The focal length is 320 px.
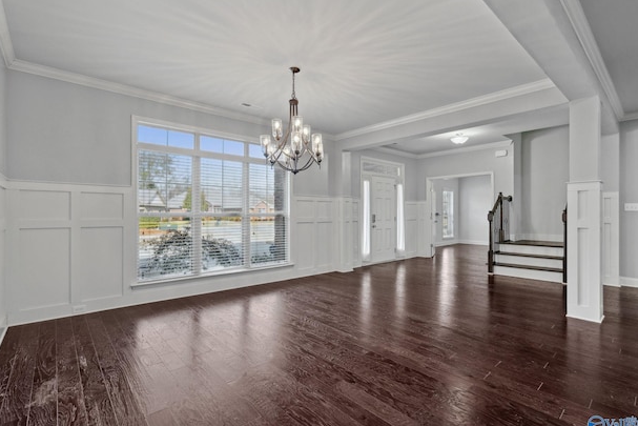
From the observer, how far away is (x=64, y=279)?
3.56m

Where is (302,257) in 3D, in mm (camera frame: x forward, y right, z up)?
(5923, -320, -827)

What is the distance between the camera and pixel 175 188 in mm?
4453

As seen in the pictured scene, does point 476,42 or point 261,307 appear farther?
point 261,307

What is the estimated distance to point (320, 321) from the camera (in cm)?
347

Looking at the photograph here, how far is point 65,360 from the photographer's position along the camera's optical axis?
2.56 meters

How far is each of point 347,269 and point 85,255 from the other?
14.2 feet

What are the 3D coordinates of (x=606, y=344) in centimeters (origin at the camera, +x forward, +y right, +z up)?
(290, 260, -119)

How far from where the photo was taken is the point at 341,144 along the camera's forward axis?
6.39m

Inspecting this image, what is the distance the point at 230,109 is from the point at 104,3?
2.46 metres

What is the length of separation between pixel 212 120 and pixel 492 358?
4.56 metres

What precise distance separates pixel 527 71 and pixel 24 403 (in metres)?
5.18

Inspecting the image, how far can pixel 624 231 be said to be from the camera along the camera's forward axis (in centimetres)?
519

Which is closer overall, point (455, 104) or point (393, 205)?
point (455, 104)

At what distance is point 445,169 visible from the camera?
324 inches

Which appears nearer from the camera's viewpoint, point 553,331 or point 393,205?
point 553,331

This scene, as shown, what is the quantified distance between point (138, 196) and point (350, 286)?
11.1 ft

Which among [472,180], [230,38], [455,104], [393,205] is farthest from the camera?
[472,180]

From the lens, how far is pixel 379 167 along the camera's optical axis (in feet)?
25.8

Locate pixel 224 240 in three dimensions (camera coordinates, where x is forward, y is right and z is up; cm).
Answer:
(495, -149, -43)

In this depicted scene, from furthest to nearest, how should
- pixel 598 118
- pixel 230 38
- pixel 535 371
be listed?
pixel 598 118, pixel 230 38, pixel 535 371

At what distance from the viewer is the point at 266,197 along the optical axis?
216 inches

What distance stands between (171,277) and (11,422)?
8.58 feet
